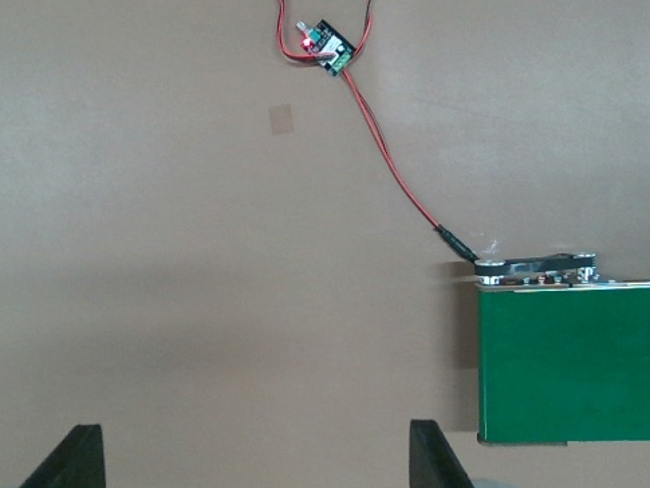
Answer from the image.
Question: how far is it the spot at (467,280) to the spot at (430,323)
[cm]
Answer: 6.0 centimetres

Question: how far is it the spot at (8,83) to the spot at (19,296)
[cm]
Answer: 23.9 centimetres

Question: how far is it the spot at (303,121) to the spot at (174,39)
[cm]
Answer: 16.2 centimetres

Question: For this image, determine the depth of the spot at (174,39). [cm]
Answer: 53.8 centimetres

